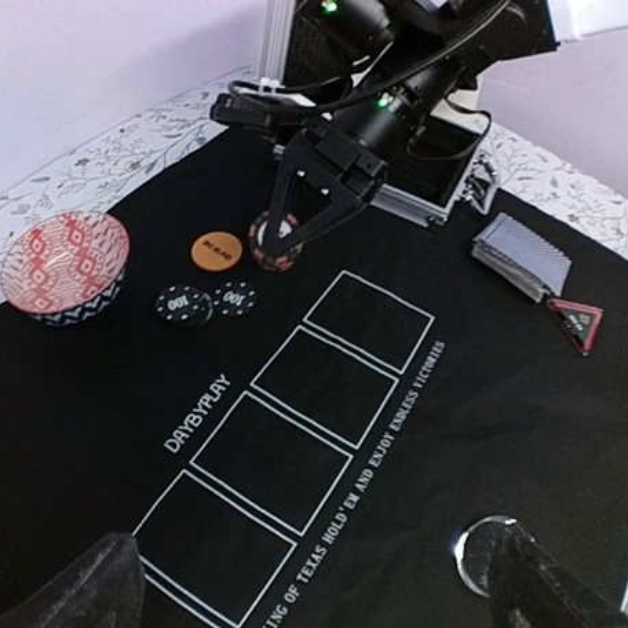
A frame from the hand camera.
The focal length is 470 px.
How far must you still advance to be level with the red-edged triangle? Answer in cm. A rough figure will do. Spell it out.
thirty-two centimetres
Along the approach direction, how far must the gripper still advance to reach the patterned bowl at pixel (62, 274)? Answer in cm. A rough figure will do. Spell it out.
thirty-one centimetres
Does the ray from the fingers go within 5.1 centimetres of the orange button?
no
